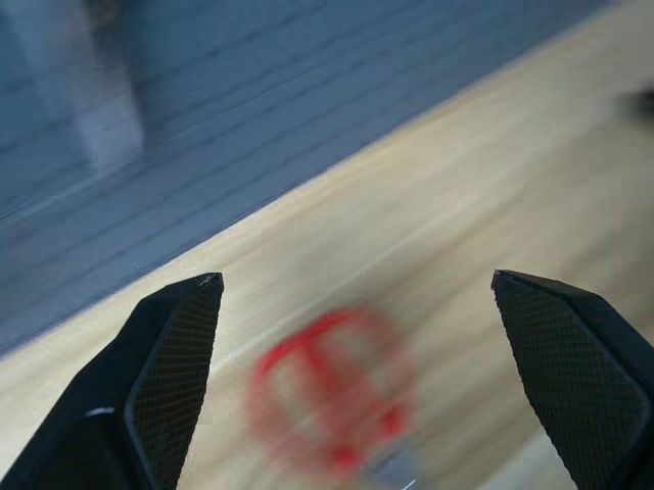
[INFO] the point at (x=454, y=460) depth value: 20.8 centimeters
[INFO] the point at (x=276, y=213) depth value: 32.4 centimeters
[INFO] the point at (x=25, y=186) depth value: 21.9 centimeters
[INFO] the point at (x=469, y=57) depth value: 33.7 centimeters
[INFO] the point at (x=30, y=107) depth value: 19.4 centimeters
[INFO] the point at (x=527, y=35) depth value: 35.7 centimeters
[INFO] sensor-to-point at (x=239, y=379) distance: 25.3 centimeters
